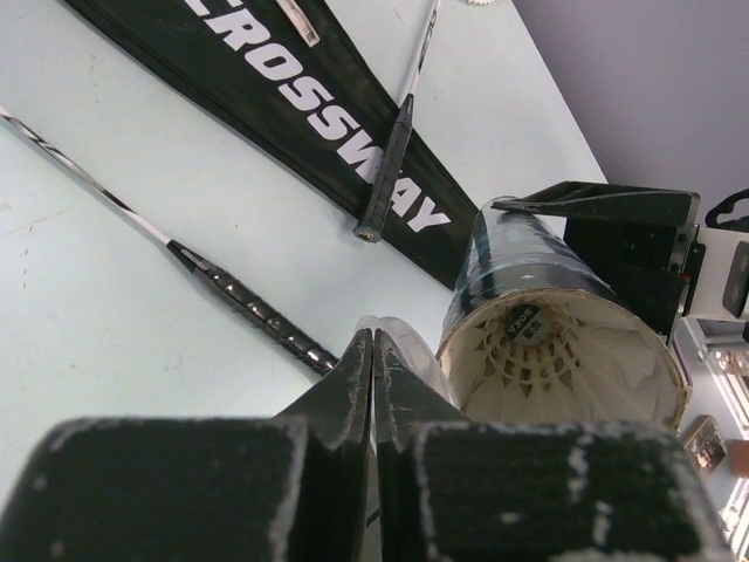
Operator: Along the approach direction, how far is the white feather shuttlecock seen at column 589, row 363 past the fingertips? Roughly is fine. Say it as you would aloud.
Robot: Eleven millimetres
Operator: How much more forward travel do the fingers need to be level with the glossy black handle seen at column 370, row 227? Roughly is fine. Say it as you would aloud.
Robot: Two hundred sixty-six millimetres
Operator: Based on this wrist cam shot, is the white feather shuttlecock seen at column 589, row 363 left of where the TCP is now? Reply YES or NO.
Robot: NO
